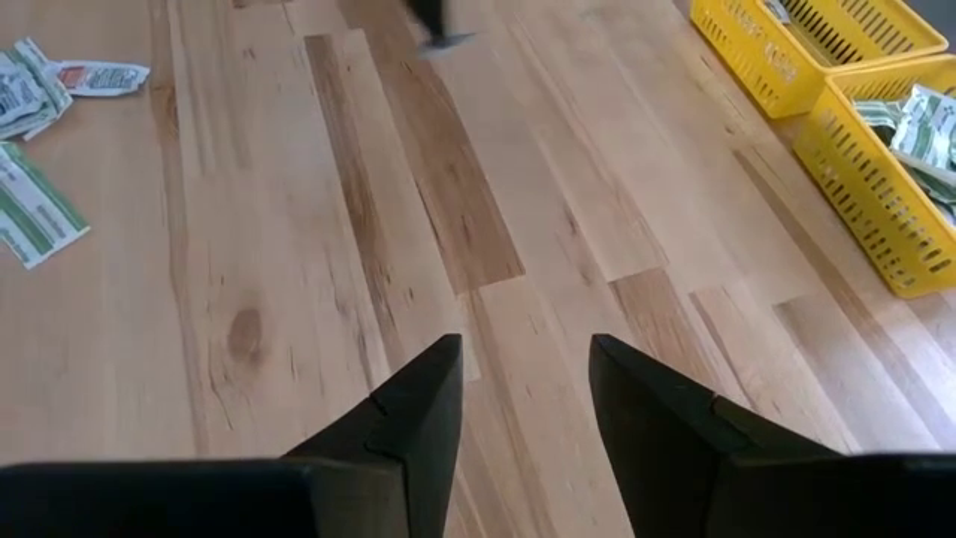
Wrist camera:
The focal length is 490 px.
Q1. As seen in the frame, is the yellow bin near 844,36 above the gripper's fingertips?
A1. yes

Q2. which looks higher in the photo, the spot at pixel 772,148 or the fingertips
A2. the spot at pixel 772,148

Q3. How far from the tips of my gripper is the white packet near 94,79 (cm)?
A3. 36.7 cm

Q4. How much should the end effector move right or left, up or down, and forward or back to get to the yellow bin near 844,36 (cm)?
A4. 27.1 cm to the right, 9.7 cm up, 32.8 cm forward

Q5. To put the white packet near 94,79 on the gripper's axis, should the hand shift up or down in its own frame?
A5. up

